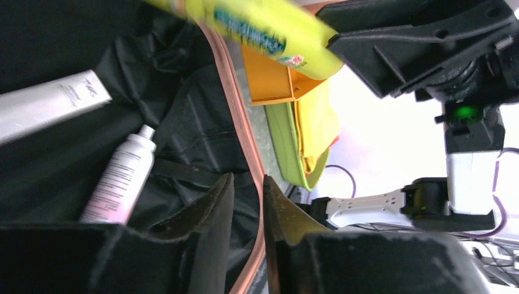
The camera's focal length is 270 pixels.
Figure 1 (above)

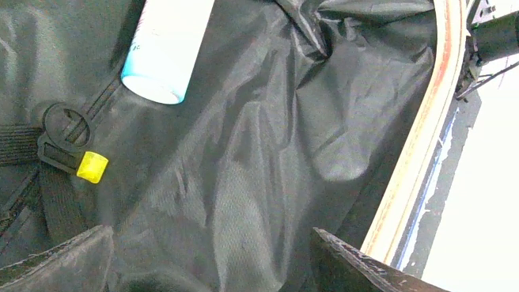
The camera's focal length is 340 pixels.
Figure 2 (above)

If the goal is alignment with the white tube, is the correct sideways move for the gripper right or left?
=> left
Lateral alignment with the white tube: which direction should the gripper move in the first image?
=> left
